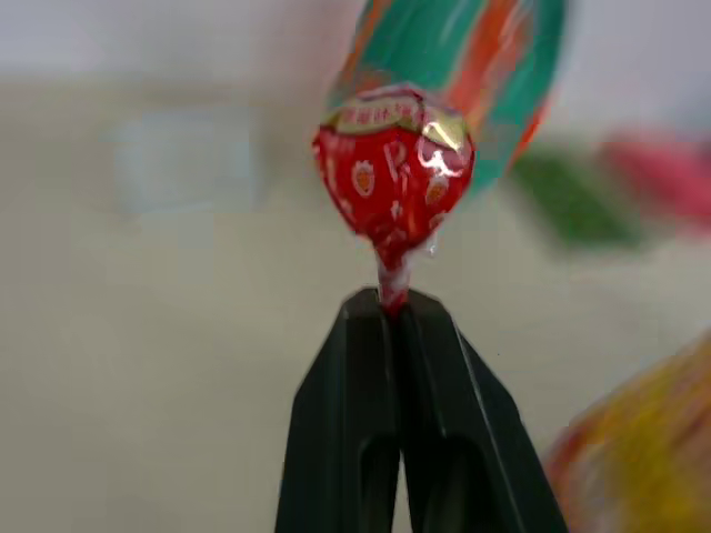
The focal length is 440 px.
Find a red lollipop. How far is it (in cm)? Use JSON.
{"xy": [396, 152], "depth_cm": 7.2}
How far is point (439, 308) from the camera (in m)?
0.081
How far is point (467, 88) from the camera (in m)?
0.415
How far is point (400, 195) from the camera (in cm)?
7.3
